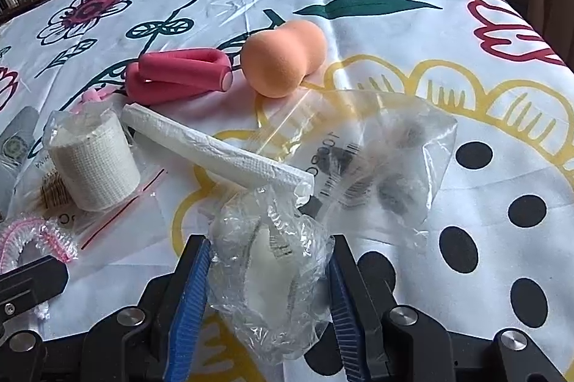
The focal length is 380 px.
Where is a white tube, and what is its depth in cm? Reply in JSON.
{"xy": [213, 154], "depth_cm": 17.5}
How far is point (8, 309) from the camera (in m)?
0.112
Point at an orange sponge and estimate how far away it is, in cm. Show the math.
Pixel: (283, 60)
Edges: (275, 29), (296, 89)
Span in pixels = √((296 - 275)² + (89 - 29)²) = 64 px
Actual span ≈ 3.5 cm
Depth = focal length × actual span / span in pixels = 380 × 3.5 / 64 = 20.8 cm
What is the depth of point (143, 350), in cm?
7.1
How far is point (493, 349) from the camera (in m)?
0.065
